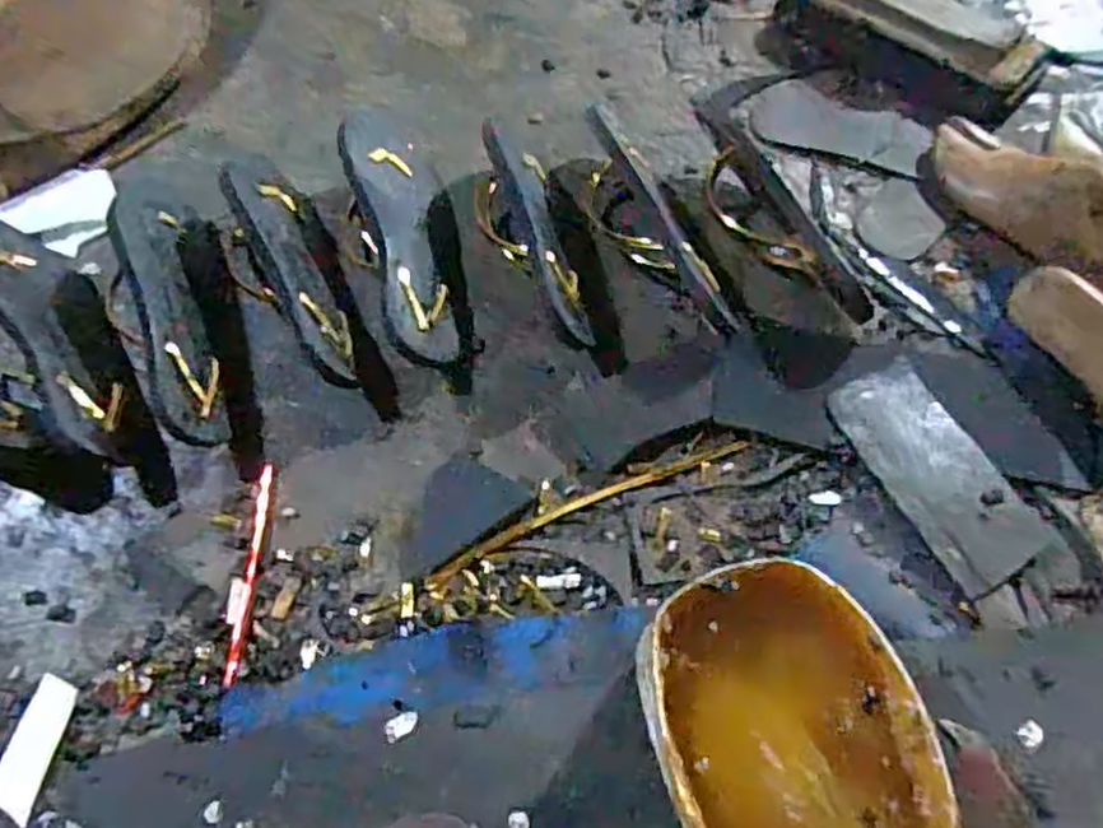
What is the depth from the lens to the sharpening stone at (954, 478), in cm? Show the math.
Edge pixels: (859, 376), (1018, 572)
Actual span parallel to the image plane ~ 18.6 cm
Span in pixels = sqrt((1018 - 859)**2 + (572 - 376)**2) = 252 px
Focal length ~ 860 px
Depth = focal length * actual span / span in pixels = 860 * 18.6 / 252 = 63.5 cm
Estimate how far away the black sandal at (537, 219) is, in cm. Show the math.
Edge pixels: (502, 131), (569, 337)
Actual span parallel to the image plane ~ 17.1 cm
Span in pixels = sqrt((569 - 502)**2 + (337 - 131)**2) = 217 px
Depth = focal length * actual span / span in pixels = 860 * 17.1 / 217 = 67.8 cm
